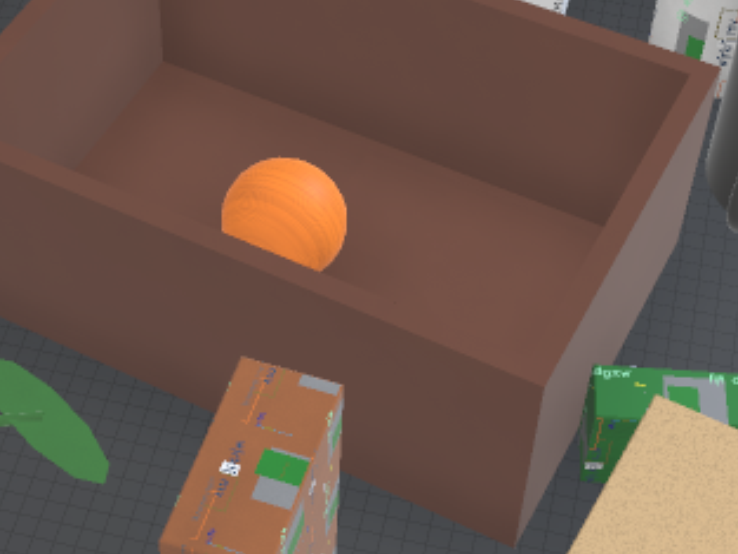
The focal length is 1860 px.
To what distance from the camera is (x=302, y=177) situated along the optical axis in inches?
34.57

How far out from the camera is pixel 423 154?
967 millimetres

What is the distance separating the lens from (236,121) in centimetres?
98.2

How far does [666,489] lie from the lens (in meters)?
0.737

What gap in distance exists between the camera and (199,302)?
80.6 centimetres

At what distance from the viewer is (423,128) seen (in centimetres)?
95.3
